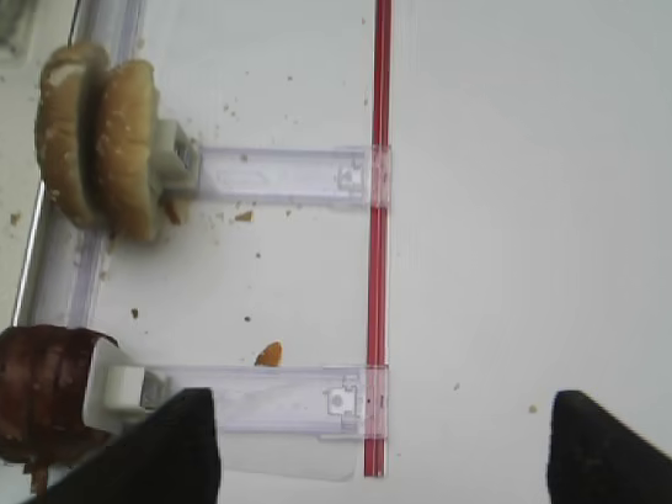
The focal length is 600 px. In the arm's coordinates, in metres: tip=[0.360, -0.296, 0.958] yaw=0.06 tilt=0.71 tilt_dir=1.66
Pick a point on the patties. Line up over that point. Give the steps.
Patties: pixel (37, 393)
Spot straight below the gripper: (389, 463)
Offset right in the image ≈ -0.149 m
Offset up in the image ≈ 0.027 m
Image right, in the arm's axes = (cos(yaw), sin(yaw)) = (cos(0.06), sin(0.06)) = (0.998, 0.060)
Image up, in the arm's axes = (-sin(yaw), cos(yaw)) = (-0.060, 0.998)
Move = offset right × image right + offset up × image up = -0.149 × (0.998, 0.060) + 0.027 × (-0.060, 0.998) = (-0.150, 0.018) m
Goal = tip + move = (0.360, -0.296) + (-0.150, 0.018) = (0.210, -0.278) m
Length of the move = √((-0.150)² + 0.018²) = 0.151 m
Lined up already (within 0.02 m)? 0.151 ≥ 0.02, so no
